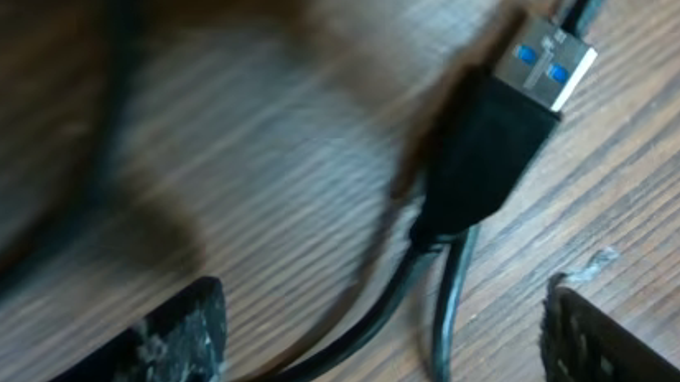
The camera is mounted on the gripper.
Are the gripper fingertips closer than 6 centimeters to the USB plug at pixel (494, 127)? Yes.
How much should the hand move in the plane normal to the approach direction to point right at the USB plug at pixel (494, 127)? Right by 1.9 centimeters / up by 3.0 centimeters.
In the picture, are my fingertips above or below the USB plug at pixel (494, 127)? Below.
